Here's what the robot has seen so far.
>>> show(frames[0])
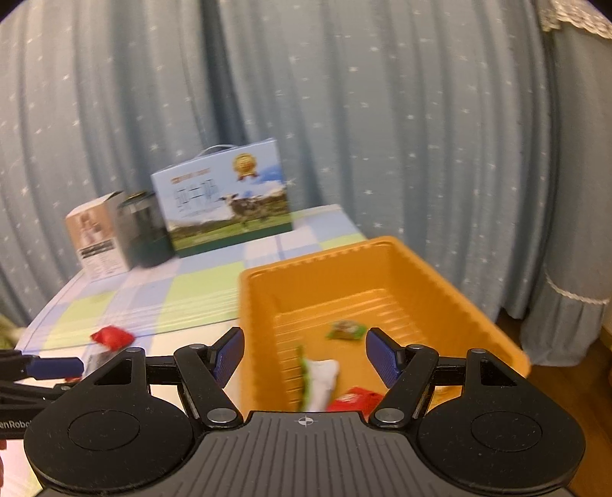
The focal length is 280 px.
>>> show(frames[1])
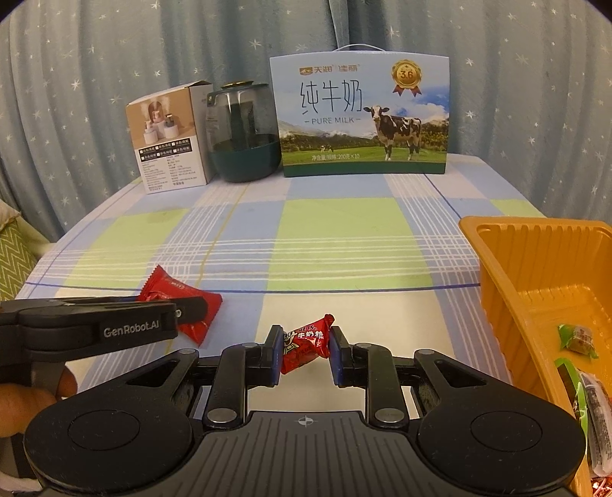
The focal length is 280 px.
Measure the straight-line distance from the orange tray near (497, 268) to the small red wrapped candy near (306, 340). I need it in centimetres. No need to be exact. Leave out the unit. 12
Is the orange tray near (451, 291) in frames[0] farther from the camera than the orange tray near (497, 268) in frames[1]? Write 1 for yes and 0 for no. 1
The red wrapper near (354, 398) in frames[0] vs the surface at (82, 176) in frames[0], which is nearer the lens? red wrapper near (354, 398) in frames[0]
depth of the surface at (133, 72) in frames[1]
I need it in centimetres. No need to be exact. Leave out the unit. 51
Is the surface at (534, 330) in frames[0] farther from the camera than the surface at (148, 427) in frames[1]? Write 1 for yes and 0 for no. 1
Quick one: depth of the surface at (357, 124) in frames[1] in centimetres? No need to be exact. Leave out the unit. 39
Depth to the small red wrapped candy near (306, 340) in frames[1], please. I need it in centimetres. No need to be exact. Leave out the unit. 14
